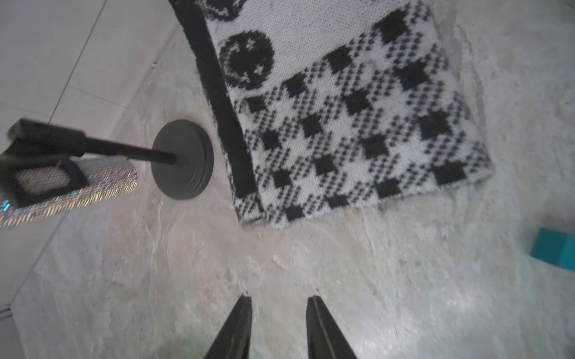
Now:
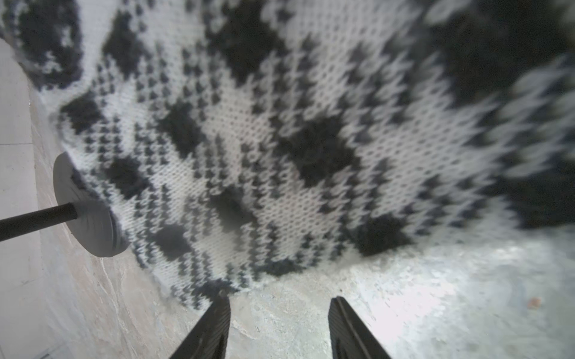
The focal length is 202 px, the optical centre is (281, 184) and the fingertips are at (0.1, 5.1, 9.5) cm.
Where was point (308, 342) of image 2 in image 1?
[327, 267]
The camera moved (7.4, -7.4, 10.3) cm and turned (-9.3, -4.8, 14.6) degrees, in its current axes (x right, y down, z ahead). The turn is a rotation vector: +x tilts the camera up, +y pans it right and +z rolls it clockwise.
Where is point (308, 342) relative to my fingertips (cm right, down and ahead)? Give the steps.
In image 1: (327, 267)
Lens distortion: small
Corrected for the turn = (327, 267) rotated by (9.3, 4.8, -14.6) degrees = (358, 217)
Parallax in y = 217 - 342 = -125 px
Pixels from centre = 217 - 184 = 33 px
Depth = (focal length * move down - pixels from centre * move ahead) / parallax = (202 * (-7.4) - 33 * 10.3) / (-125) = (-1494.8 - 339.9) / (-125) = -1834.7 / (-125) = 14.7 cm
Right of the camera ≈ 1.9 cm
Down from the camera ≈ 10.8 cm
From the fingertips = (right, down, depth) - fingertips = (1.9, 10.8, 14.7) - (0.1, 5.1, 9.5) = (1.8, 5.7, 5.2) cm
Between the fingers? no
